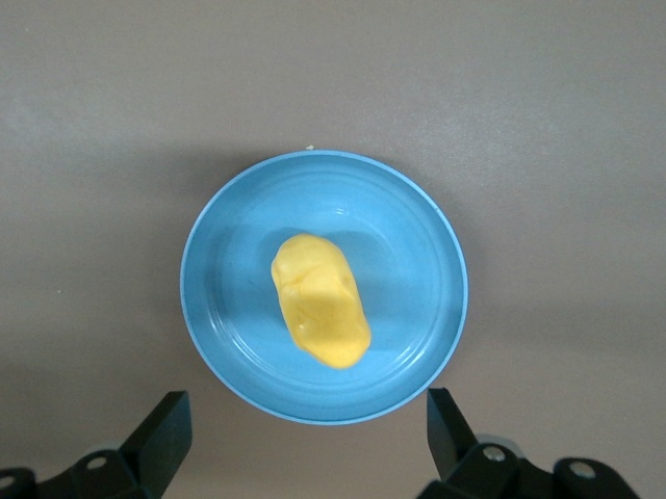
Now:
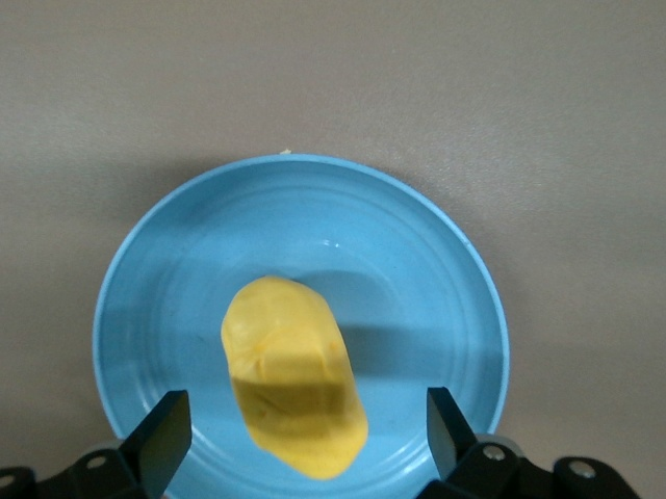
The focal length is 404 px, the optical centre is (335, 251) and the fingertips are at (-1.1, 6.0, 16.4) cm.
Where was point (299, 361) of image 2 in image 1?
[325, 287]
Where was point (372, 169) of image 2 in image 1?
[371, 160]
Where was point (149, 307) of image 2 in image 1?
[215, 260]
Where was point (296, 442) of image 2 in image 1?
[323, 340]
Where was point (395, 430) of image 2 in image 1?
[391, 346]
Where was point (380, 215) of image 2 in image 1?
[378, 191]
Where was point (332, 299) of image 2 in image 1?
[345, 250]
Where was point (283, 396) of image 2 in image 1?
[315, 310]
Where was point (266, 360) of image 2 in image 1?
[304, 286]
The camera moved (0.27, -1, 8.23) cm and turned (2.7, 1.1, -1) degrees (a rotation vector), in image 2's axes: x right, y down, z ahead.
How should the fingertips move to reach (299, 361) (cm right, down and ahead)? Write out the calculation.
Same point in image 1: (325, 287)
Lens distortion: small
Without the rotation = (325, 287) rotated by (-2.7, -1.1, 1) degrees = (316, 306)
Shift in y = 306 - 361 = -55 px
Pixels from centre = 306 - 251 = 55 px
Depth = (focal length * move down - pixels from centre * move ahead) / shift = (404 * (-1) - 55 * 8.23) / (-55) = (-404 - 452.65) / (-55) = -856.65 / (-55) = 15.6 cm
Right of the camera = (x - centre x) * depth / focal length = (299 - 335) * 15.6 / 404 = -1.4 cm
Down from the camera = (y - centre y) * depth / focal length = (361 - 251) * 15.6 / 404 = 4.2 cm
Offset = (right, down, depth) - fingertips = (-1.4, 4.2, 15.6) - (-1.1, 6.0, 16.4) = (-0.3, -1.8, -0.8) cm
Would closing now pinch that exact spot? maybe
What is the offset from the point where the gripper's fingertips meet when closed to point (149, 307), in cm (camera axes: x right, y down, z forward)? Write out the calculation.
Same point in image 1: (215, 260)
Lens distortion: small
Without the rotation = (215, 260) rotated by (-2.7, -1.1, 1) degrees = (206, 277)
Shift in x = 206 - 149 = 57 px
Pixels from centre = 206 - 335 = -129 px
Depth = (focal length * move right - pixels from centre * move ahead) / shift = (404 * 0.27 - (-129) * 8.23) / 57 = (109.08 - (-1061.67)) / 57 = 1170.75 / 57 = 20.5 cm
Right of the camera = (x - centre x) * depth / focal length = (149 - 335) * 20.5 / 404 = -9.4 cm
Down from the camera = (y - centre y) * depth / focal length = (307 - 251) * 20.5 / 404 = 2.8 cm
Offset = (right, down, depth) - fingertips = (-9.4, 2.8, 20.5) - (-1.1, 6.0, 16.4) = (-8.3, -3.2, 4.1) cm
Would closing now pinch that exact spot? no
